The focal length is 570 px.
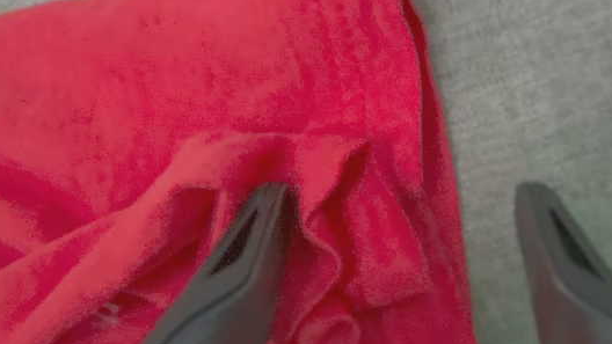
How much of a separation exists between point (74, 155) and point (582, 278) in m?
0.112

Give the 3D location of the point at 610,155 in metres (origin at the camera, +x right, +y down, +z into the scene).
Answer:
(0.060, -0.003, 0.104)

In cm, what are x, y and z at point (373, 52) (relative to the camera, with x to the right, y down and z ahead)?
(1.4, -2.4, 11.4)

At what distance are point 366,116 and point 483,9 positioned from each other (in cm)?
3.3

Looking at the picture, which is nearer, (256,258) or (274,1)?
(256,258)

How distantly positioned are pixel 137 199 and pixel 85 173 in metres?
0.015

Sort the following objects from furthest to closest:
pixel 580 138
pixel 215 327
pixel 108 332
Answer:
pixel 108 332 → pixel 580 138 → pixel 215 327

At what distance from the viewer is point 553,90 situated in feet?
0.356

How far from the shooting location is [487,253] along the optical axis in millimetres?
111

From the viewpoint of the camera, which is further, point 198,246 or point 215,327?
point 198,246

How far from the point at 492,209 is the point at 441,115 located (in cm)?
2.2

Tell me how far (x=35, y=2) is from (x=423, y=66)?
0.331 feet

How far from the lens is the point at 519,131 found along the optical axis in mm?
110

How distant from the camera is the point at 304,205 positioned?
110 mm

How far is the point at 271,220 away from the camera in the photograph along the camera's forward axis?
101 mm

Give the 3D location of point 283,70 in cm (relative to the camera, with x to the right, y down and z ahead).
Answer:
(-0.4, -2.1, 11.9)

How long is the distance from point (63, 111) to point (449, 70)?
0.290 ft

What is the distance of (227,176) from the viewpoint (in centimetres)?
11.3

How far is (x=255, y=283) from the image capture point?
8.8 cm

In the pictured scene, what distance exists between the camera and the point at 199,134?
0.402 feet

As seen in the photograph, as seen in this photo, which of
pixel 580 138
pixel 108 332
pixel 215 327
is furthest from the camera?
pixel 108 332

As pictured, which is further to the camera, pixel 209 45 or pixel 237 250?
pixel 209 45

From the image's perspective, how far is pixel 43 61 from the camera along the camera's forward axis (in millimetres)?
141
